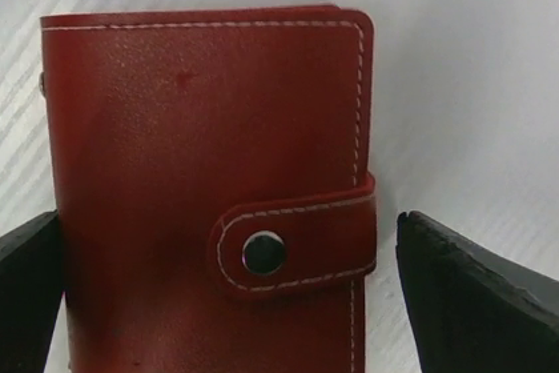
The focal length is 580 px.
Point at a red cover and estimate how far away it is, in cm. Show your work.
Pixel: (209, 101)
Endpoints: (65, 239), (375, 228)
Span in pixels = sqrt((375 - 65)**2 + (239 - 228)**2) = 310 px
Actual span ~ 7.1 cm
Distance from the camera = focal length * actual span / span in pixels = 580 * 7.1 / 310 = 13.3 cm
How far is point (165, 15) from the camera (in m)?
0.119
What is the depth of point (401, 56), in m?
0.148
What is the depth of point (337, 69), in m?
0.121
